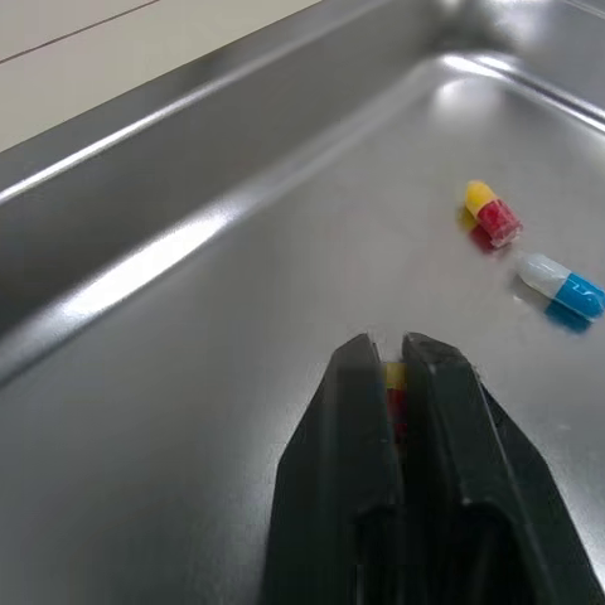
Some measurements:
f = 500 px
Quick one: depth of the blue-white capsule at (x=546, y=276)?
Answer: 11.8 cm
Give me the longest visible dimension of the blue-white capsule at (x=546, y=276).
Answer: 2.2 cm
